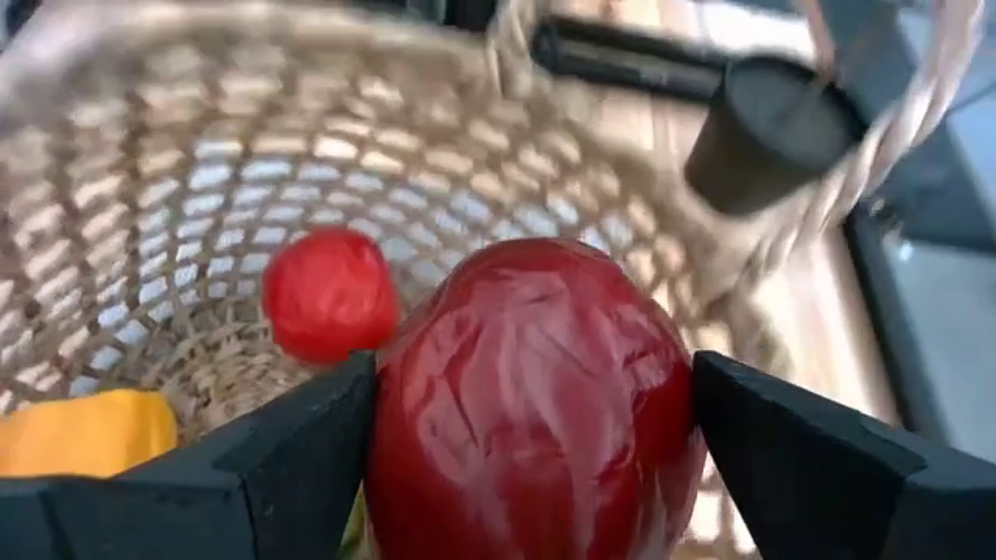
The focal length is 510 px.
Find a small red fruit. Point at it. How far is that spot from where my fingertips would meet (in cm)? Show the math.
Where the fingertips would meet: at (545, 369), depth ≈ 10.9 cm
Small red fruit: at (329, 293), depth ≈ 26.1 cm
Ahead = object depth − fingertip depth = 26.1 − 10.9 = 15.2 cm
Right of the fingertips ≈ -9.7 cm
Down from the fingertips ≈ -1.4 cm
Distance = √(ahead² + right² + down²) = √(15.2² + (-9.7)² + (-1.4)²) = 18.1 cm
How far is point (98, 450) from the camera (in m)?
0.213
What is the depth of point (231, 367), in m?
0.304
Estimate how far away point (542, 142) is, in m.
0.214
